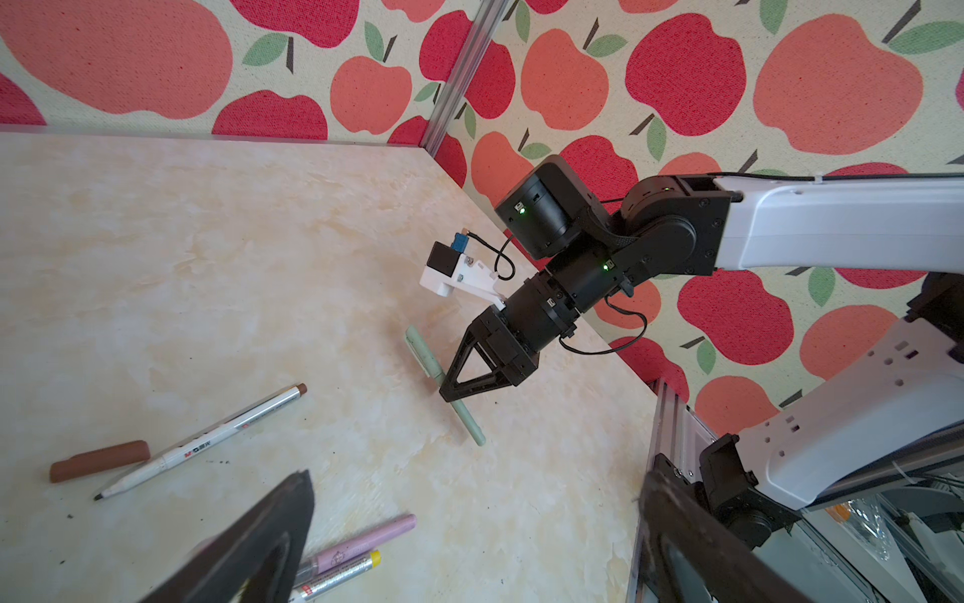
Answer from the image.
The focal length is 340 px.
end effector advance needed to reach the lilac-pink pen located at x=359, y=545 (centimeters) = 9
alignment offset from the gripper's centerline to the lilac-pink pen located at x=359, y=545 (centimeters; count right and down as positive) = [-8, 18]
